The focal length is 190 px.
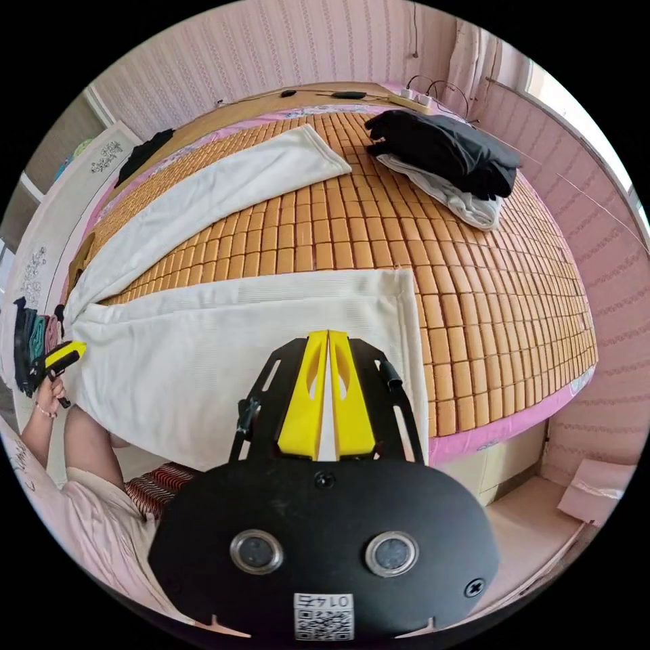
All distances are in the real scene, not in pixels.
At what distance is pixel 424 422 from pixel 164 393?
34.9 centimetres

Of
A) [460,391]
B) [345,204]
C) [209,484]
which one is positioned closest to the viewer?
[209,484]

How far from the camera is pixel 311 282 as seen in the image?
0.768ft

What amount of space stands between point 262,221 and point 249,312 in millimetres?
161

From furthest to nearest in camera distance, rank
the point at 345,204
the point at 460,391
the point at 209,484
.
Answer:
the point at 345,204 → the point at 460,391 → the point at 209,484

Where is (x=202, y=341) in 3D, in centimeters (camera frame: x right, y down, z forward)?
(-16.6, 1.3, 22.7)

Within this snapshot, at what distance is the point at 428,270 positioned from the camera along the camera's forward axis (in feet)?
0.74

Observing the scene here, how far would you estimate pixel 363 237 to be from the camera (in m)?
0.25

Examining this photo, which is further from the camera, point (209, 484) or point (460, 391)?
point (460, 391)

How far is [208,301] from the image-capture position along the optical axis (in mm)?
242

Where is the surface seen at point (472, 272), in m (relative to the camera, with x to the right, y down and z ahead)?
(0.213, -0.085, 0.221)

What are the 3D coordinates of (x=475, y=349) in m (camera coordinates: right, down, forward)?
(0.191, 0.022, 0.199)

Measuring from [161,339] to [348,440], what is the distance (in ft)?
1.02

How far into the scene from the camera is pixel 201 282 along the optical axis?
25.5 cm

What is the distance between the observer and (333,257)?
0.24m

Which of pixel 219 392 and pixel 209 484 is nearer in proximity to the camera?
pixel 209 484

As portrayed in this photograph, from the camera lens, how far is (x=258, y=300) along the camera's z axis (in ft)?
0.77

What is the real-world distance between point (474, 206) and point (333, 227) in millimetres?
249

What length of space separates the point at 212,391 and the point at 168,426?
0.347 feet

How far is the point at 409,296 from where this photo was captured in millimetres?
217

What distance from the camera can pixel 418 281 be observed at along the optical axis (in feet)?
0.74

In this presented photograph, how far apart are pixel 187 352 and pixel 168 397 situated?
2.99 inches

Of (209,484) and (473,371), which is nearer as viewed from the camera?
(209,484)
